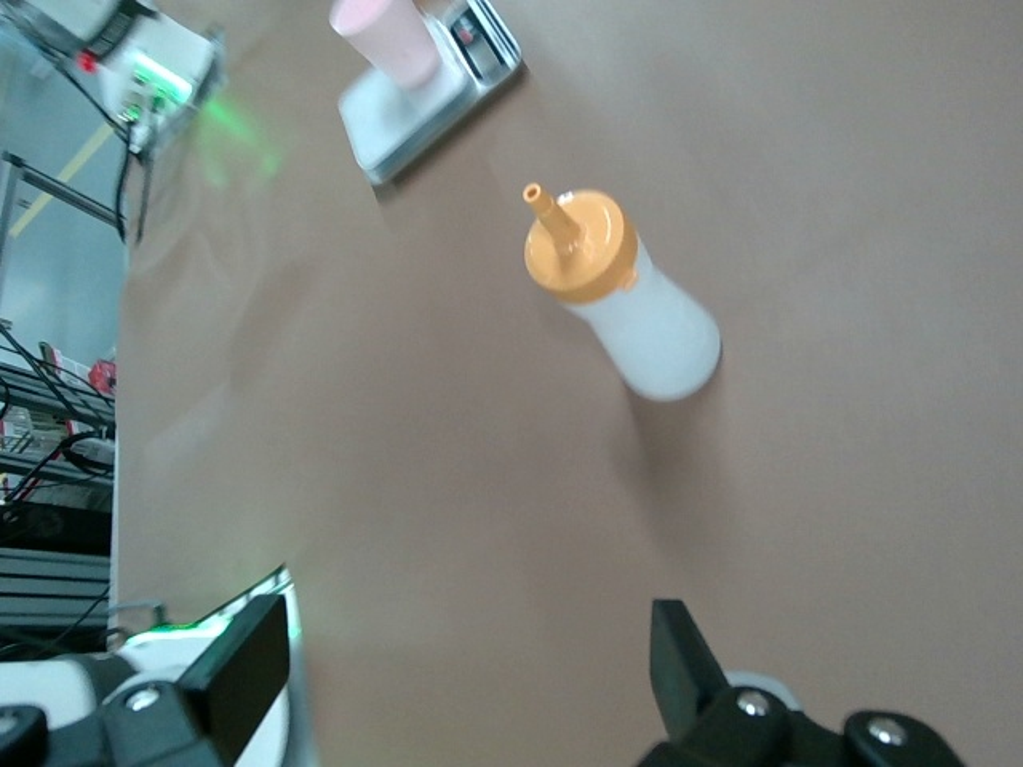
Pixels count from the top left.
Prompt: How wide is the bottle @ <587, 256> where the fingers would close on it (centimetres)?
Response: That'd be about 4.5 cm.

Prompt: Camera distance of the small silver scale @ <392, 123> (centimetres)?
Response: The small silver scale @ <392, 123> sits about 63.0 cm away.

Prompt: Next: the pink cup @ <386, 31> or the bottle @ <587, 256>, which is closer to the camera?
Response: The nearer one is the bottle.

